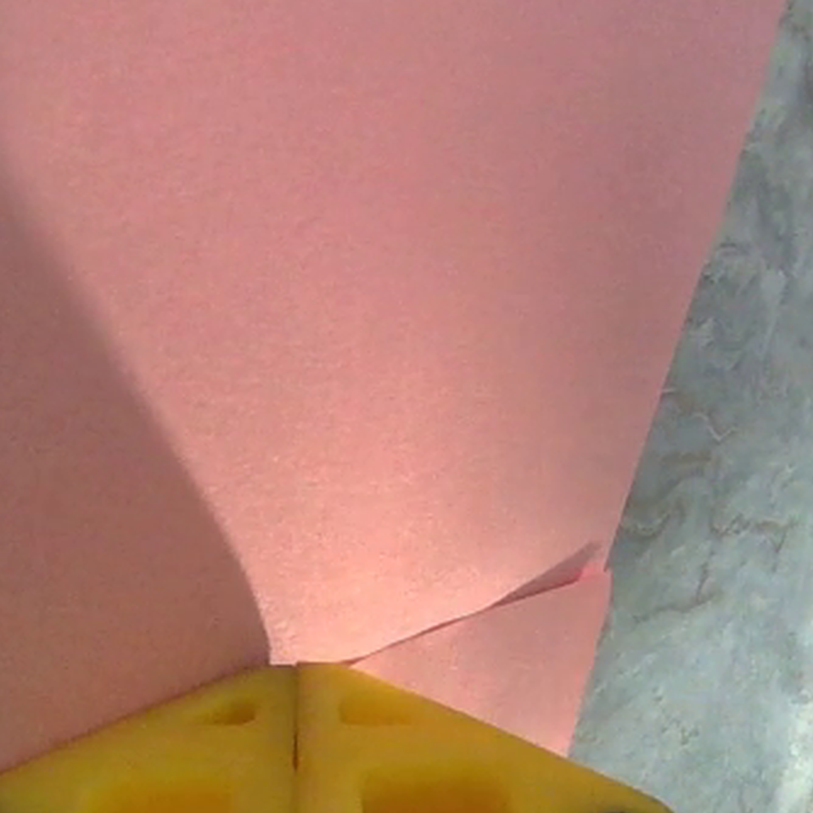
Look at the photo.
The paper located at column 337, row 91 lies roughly 59 mm from the fingertips.
